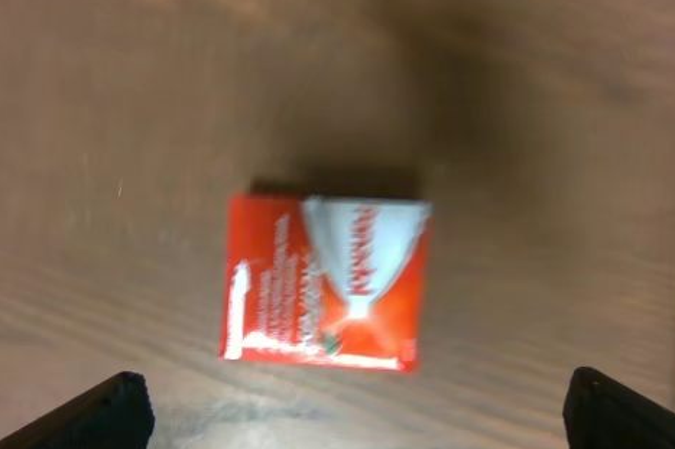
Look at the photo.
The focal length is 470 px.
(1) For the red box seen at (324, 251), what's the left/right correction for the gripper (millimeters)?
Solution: 9 to the left
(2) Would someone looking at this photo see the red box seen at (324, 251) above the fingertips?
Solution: yes
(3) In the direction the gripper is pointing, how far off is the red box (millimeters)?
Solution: 101
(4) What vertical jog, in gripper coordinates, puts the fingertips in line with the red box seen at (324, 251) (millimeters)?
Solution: 23 down
